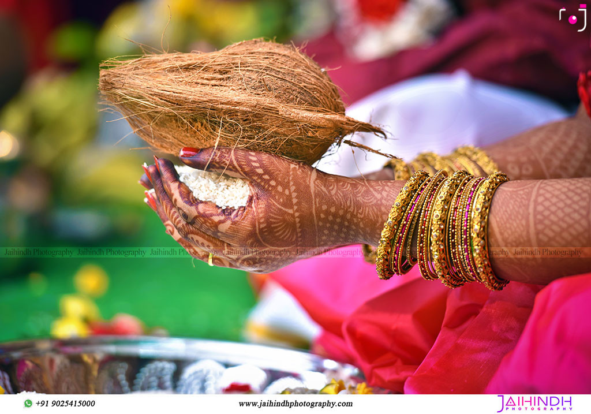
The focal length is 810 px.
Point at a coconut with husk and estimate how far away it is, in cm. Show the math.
Position in the image: (231, 100)
Endpoints: (98, 86), (382, 131)
Size in the image = √((382 − 98)² + (131 − 86)²) = 288 px
Physical size ≈ 18.2 cm
Depth = focal length × physical size ÷ size in the image = 810 × 18.2 ÷ 288 = 51.2 cm
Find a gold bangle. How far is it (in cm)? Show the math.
Position in the image: (482, 230)
Endpoints: (485, 285), (486, 178)
Size in the image = √((486 − 485)² + (285 − 178)²) = 107 px
Physical size ≈ 6.5 cm
Depth = focal length × physical size ÷ size in the image = 810 × 6.5 ÷ 107 = 49.2 cm
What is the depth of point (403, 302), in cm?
60.1
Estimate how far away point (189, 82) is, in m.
0.51
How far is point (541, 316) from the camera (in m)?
0.47
